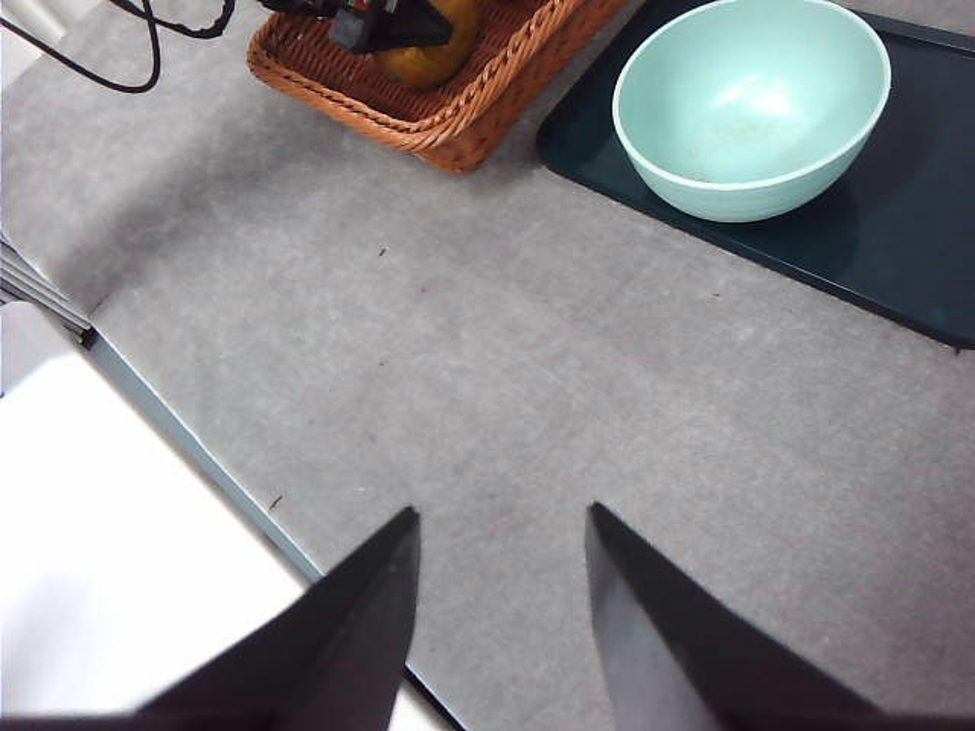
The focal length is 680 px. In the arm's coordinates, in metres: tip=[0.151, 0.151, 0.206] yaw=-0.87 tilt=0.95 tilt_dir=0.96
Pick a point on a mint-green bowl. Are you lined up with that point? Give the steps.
Mint-green bowl: at (747, 105)
Where the gripper would land if lowered straight down: (654, 663)
Gap right in the picture ≈ 0.083 m
Gap up in the picture ≈ 0.272 m
Picture right, in the arm's axes = (cos(yaw), sin(yaw)) = (cos(-0.87), sin(-0.87)) = (0.645, -0.764)
Picture up, in the arm's axes = (-sin(yaw), cos(yaw)) = (0.764, 0.645)
Move = gap right × picture right + gap up × picture up = 0.083 × (0.645, -0.764) + 0.272 × (0.764, 0.645) = (0.261, 0.112) m
Target = tip + move = (0.151, 0.151) + (0.261, 0.112) = (0.412, 0.263) m
Length of the move = √(0.261² + 0.112²) = 0.284 m
Lined up (within 0.02 m)? 0.284 ≥ 0.02, so no
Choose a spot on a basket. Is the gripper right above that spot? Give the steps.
Basket: at (454, 122)
Where the gripper would land if lowered straight down: (654, 663)
Gap right in the picture ≈ -0.064 m
Gap up in the picture ≈ 0.253 m
Picture right, in the arm's axes = (cos(yaw), sin(yaw)) = (cos(-0.87), sin(-0.87)) = (0.645, -0.764)
Picture up, in the arm's axes = (-sin(yaw), cos(yaw)) = (0.764, 0.645)
Move = gap right × picture right + gap up × picture up = -0.064 × (0.645, -0.764) + 0.253 × (0.764, 0.645) = (0.152, 0.212) m
Target = tip + move = (0.151, 0.151) + (0.152, 0.212) = (0.303, 0.363) m
Length of the move = √(0.152² + 0.212²) = 0.261 m
Lined up (within 0.02 m)? 0.261 ≥ 0.02, so no
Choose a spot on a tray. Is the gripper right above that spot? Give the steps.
Tray: at (885, 242)
Where the gripper would land if lowered straight down: (654, 663)
Gap right in the picture ≈ 0.127 m
Gap up in the picture ≈ 0.175 m
Picture right, in the arm's axes = (cos(yaw), sin(yaw)) = (cos(-0.87), sin(-0.87)) = (0.645, -0.764)
Picture up, in the arm's axes = (-sin(yaw), cos(yaw)) = (0.764, 0.645)
Move = gap right × picture right + gap up × picture up = 0.127 × (0.645, -0.764) + 0.175 × (0.764, 0.645) = (0.216, 0.016) m
Target = tip + move = (0.151, 0.151) + (0.216, 0.016) = (0.367, 0.167) m
Length of the move = √(0.216² + 0.016²) = 0.217 m
Lined up (within 0.02 m)? 0.217 ≥ 0.02, so no
